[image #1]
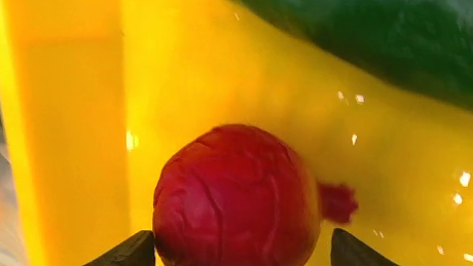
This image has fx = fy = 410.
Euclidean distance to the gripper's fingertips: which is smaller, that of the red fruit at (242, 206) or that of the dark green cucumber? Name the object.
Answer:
red fruit
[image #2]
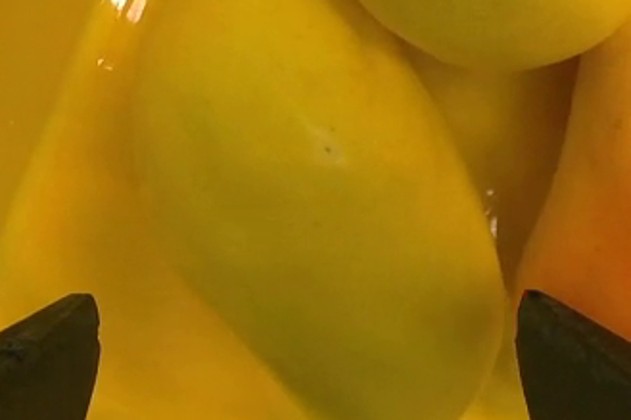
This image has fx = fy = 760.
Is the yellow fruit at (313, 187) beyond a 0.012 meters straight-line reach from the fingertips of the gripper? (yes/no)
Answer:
Yes
